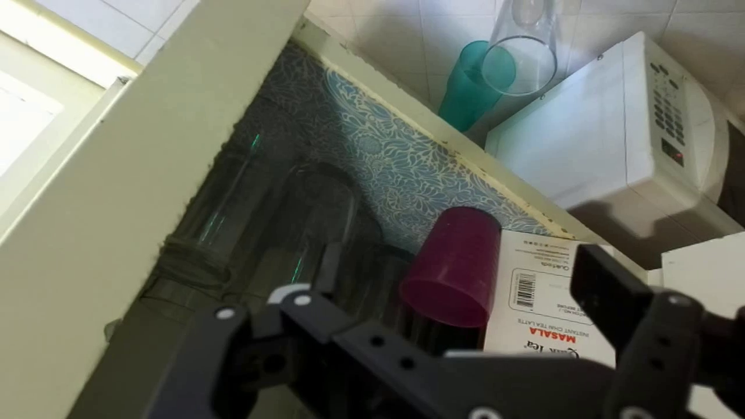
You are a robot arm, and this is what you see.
<question>Sanity check: how long is the pink cup really?</question>
<answer>From one end to the other, the pink cup is roughly 10.6 cm.</answer>
<question>Looking at this photo, what's the depth of the pink cup?</question>
<answer>The distance between the lens and the pink cup is 35.5 cm.</answer>
<question>Measure the width of the pink cup from the image.</question>
<answer>The estimated width of the pink cup is 6.6 cm.</answer>
